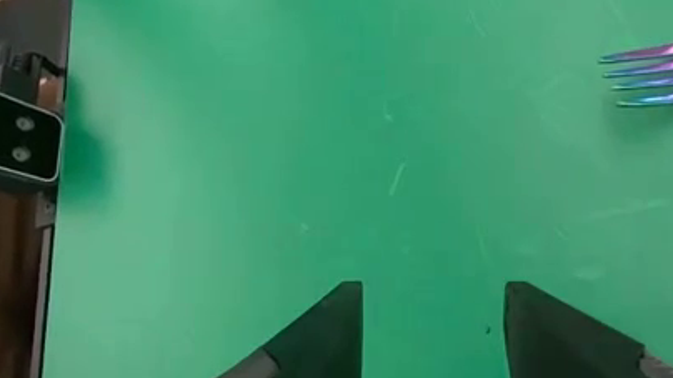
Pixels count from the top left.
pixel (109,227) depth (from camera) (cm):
29.6
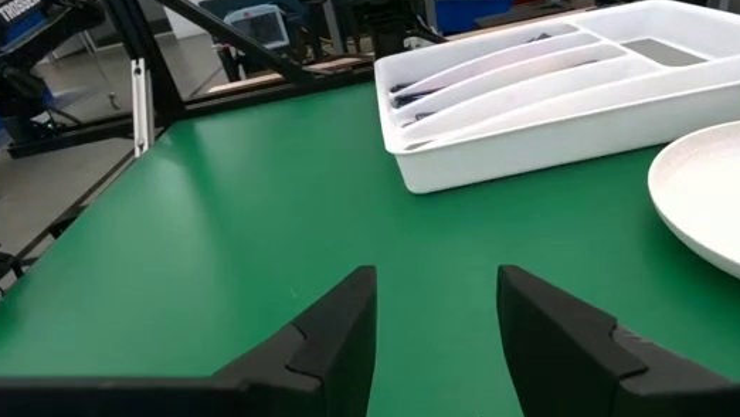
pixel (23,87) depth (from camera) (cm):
73.0
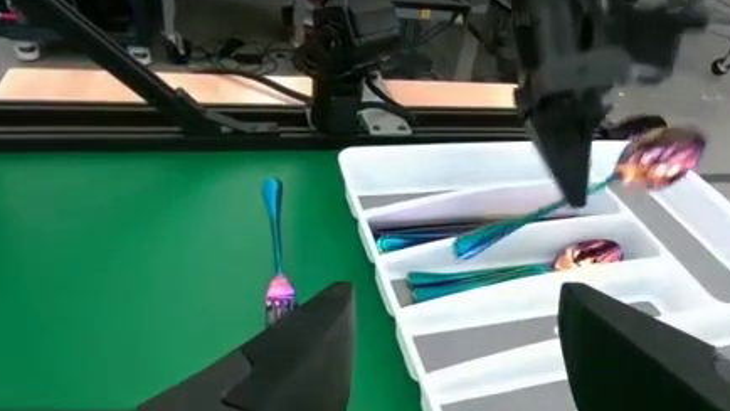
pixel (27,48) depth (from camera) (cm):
242.7
